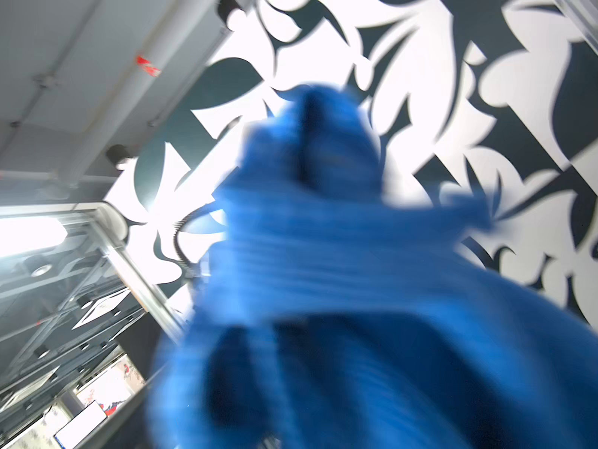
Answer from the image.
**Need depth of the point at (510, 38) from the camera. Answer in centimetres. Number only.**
47.1

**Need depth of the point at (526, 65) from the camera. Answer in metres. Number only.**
0.470

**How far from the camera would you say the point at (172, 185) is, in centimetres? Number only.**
61.8

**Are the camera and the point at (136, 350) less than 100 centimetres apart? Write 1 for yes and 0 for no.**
1

